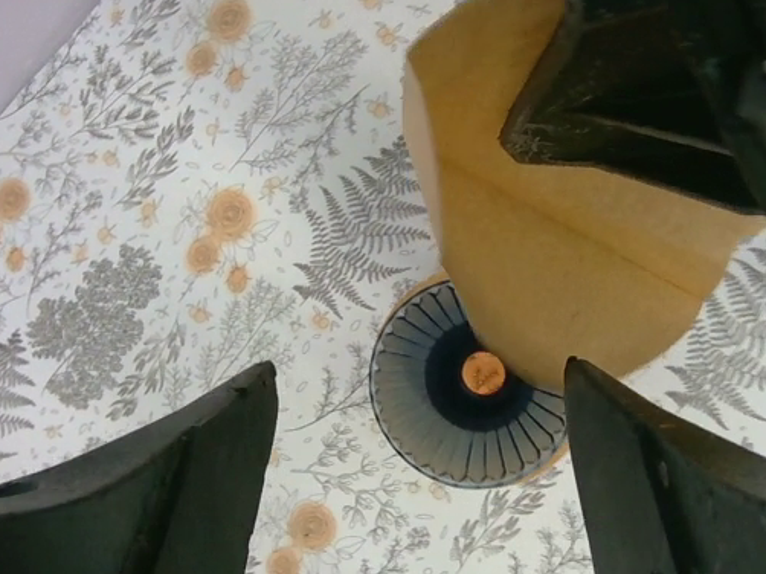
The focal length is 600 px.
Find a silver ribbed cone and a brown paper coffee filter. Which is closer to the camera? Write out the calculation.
Silver ribbed cone: pixel (457, 414), depth ≈ 32.5 cm
Brown paper coffee filter: pixel (592, 264), depth ≈ 17.5 cm
Depths: 17.5 < 32.5
Answer: brown paper coffee filter
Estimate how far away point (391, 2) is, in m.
0.49
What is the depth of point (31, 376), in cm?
53.0
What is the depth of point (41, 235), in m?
0.54
